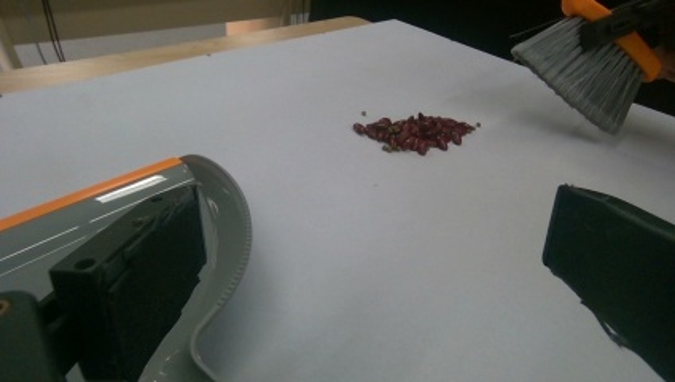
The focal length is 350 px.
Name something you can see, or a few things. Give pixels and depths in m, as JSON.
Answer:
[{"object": "orange lip", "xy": [83, 196], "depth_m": 0.211}, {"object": "grey bristles", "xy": [585, 67], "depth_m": 0.327}]

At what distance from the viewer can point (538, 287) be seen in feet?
0.69

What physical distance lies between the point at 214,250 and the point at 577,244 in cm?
17.1

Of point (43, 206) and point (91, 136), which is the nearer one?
point (43, 206)

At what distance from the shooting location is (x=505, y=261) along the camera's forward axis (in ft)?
0.73

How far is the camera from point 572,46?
1.068ft

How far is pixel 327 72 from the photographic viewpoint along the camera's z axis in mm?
426

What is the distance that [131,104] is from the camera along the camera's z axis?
311mm

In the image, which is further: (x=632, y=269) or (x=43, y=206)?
(x=43, y=206)

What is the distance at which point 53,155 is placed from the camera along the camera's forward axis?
245mm

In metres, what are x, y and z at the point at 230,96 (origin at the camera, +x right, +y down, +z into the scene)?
(-0.108, -0.095, 0.346)

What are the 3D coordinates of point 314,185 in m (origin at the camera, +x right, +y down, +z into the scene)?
(-0.017, -0.004, 0.257)

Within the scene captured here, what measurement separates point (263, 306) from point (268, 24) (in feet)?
5.96

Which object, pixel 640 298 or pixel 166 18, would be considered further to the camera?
pixel 166 18

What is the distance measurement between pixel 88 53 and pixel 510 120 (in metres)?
1.49

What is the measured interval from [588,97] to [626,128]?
13.1 centimetres

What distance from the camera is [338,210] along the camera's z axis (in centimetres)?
24.0

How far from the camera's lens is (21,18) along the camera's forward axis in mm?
1108
